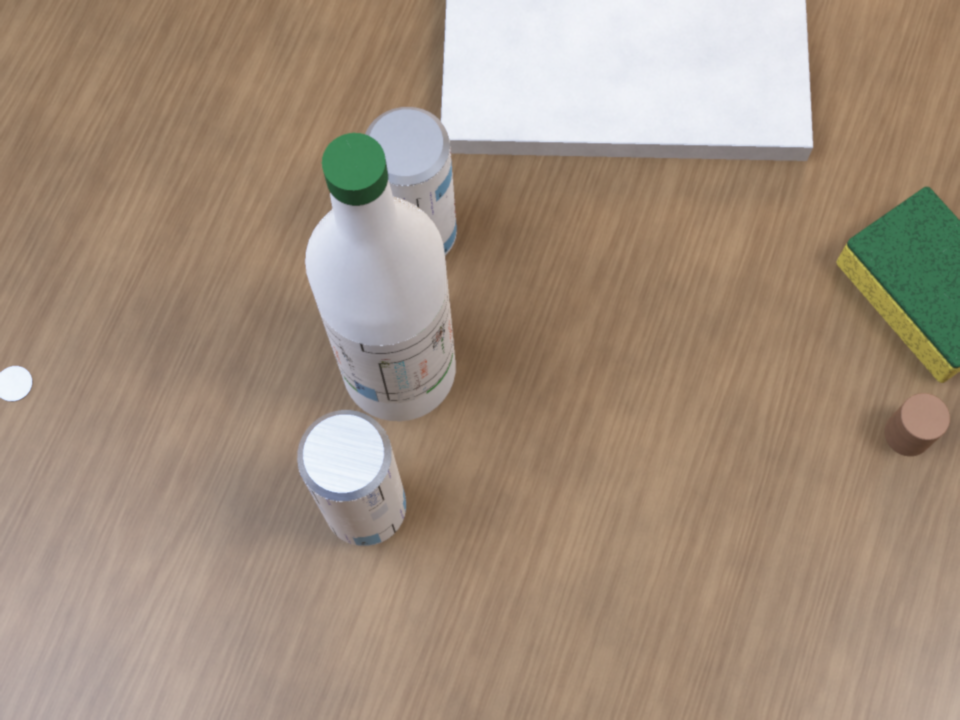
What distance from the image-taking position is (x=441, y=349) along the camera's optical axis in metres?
0.846

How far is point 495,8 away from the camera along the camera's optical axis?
100.3 cm

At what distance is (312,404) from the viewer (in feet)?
3.056

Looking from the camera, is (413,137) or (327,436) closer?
(327,436)

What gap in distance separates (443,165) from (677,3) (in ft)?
0.875

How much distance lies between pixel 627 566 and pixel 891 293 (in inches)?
9.75

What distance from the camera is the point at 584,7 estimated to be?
39.45 inches

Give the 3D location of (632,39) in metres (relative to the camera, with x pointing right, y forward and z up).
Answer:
(0.108, 0.993, 0.227)

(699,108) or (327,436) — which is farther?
(699,108)

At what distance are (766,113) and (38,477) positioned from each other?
55.1 centimetres

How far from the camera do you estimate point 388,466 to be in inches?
30.79

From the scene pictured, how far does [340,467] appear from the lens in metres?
0.779

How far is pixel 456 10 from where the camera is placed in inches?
39.48

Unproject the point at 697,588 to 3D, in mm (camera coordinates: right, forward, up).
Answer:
(138, 888, -145)

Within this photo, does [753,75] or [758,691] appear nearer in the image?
[758,691]

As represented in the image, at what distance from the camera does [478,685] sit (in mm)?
870

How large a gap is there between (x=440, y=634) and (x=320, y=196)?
12.47 inches
